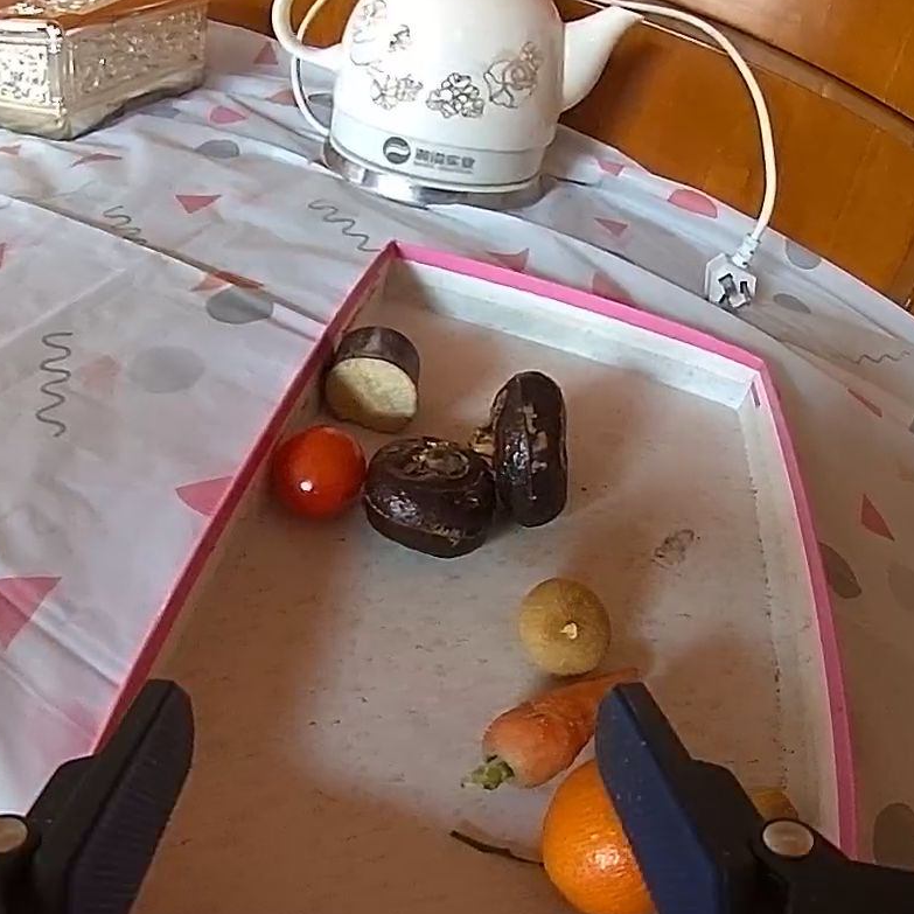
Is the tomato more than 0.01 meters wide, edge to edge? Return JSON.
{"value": true}
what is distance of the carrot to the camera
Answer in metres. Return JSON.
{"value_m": 0.165}
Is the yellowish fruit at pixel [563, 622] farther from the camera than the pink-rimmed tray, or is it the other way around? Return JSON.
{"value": "yellowish fruit"}
